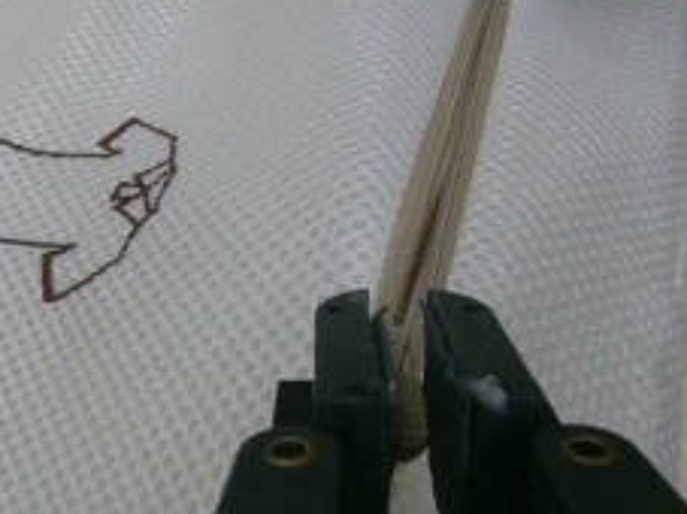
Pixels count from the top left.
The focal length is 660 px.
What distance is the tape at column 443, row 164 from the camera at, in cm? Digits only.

19.3

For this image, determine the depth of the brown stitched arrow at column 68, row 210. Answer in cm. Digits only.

19.1

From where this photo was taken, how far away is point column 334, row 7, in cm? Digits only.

23.4

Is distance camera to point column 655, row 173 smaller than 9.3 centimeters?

No.

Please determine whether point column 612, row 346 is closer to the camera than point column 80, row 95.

Yes.

